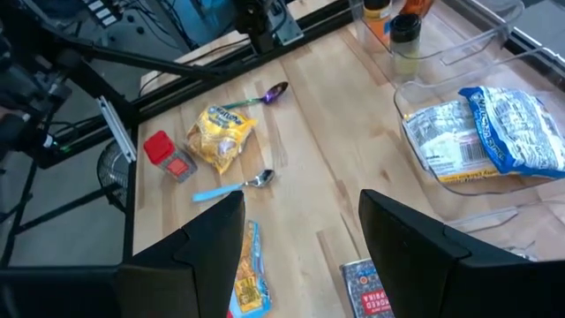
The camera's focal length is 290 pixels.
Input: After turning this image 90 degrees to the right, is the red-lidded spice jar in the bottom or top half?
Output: Top.
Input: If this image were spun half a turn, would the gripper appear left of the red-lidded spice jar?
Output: Yes.
